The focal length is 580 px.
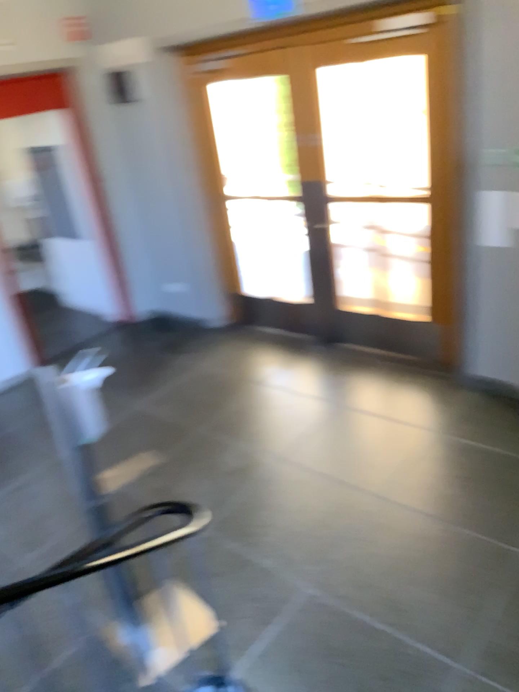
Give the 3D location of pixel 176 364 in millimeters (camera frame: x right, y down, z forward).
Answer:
(-702, 225, 4938)

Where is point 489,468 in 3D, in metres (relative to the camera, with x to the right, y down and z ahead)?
(1.26, 0.70, 3.16)

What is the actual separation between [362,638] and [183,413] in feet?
7.02

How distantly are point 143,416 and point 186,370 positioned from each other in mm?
713

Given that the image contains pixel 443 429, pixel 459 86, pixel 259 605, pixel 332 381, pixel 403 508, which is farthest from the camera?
pixel 332 381

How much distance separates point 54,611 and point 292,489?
1.34 meters

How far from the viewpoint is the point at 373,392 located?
405 cm

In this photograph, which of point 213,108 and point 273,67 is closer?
point 273,67

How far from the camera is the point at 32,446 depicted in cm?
411

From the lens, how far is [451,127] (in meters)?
3.39

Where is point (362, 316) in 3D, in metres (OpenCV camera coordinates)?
(0.81, -0.17, 4.52)

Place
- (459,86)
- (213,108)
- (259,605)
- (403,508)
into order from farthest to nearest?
(213,108) > (459,86) > (403,508) > (259,605)

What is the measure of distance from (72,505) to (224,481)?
0.88 meters

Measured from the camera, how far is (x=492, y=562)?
2609 mm

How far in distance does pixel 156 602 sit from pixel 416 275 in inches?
105

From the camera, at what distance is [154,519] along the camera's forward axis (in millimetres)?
3197

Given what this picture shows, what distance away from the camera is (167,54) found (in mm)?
4703

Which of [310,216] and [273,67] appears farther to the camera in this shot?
[310,216]

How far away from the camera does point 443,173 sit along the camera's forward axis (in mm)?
3576

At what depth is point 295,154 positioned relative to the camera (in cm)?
427

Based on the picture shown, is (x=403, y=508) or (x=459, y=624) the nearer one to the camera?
(x=459, y=624)

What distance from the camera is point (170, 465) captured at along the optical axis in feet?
11.9

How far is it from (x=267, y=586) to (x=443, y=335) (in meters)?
2.17
